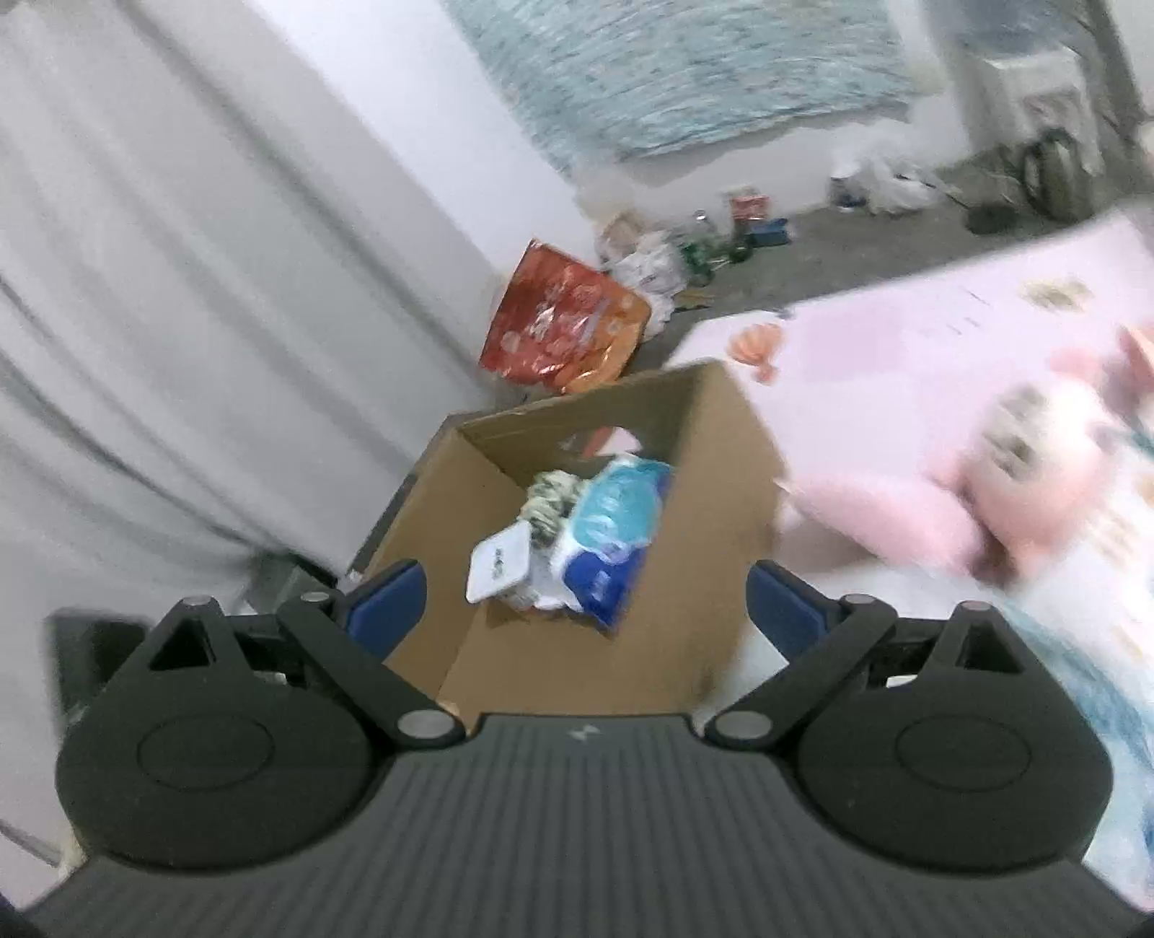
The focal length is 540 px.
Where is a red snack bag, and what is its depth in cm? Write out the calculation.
Pixel: (564, 326)
Endpoints: (501, 299), (626, 363)
Size in pixels = √((626 - 501)² + (363 - 299)²) = 140 px
Physical size ≈ 41.2 cm
Distance from the camera = focal length × physical size / size in pixels = 540 × 41.2 / 140 = 158.9 cm
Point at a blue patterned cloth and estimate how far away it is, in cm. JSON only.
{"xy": [684, 63], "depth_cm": 130.6}
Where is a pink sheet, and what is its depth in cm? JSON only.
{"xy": [958, 319], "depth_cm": 37.9}
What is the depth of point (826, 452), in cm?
39.2
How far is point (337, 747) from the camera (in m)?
0.05
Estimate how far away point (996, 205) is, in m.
1.01
